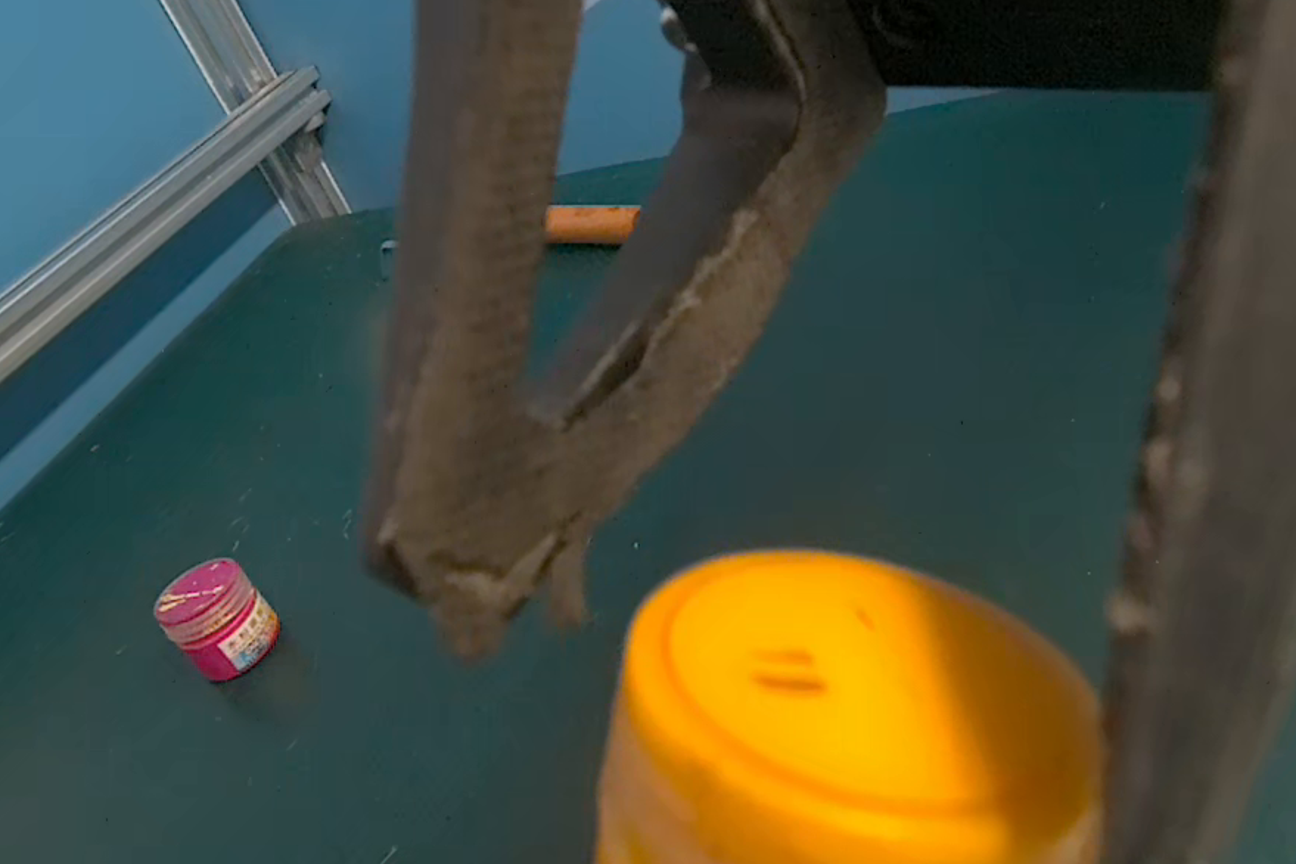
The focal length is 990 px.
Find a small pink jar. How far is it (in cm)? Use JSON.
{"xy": [218, 615], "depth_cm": 37.9}
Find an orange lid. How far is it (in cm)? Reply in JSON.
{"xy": [857, 726], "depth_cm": 6.5}
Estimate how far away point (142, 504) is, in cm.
50.1
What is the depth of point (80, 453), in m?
0.558
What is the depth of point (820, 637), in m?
0.071
